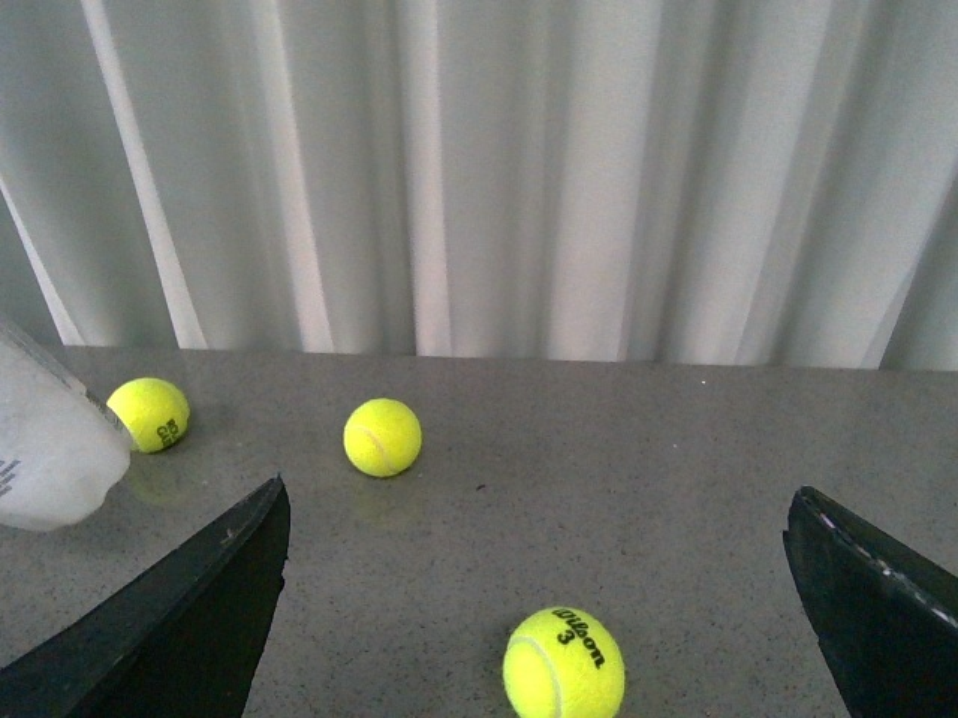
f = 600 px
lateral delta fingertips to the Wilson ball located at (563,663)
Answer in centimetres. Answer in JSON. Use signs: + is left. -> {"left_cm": -3.6}
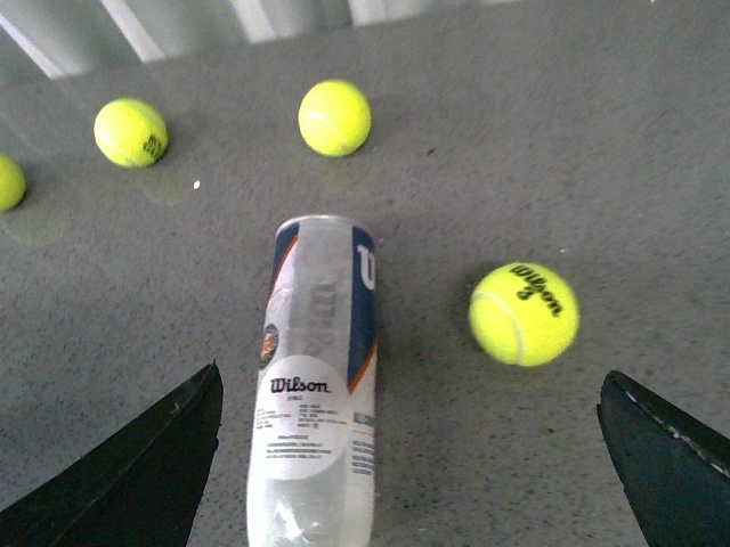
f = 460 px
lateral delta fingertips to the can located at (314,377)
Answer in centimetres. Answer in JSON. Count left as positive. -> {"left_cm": 3.8}
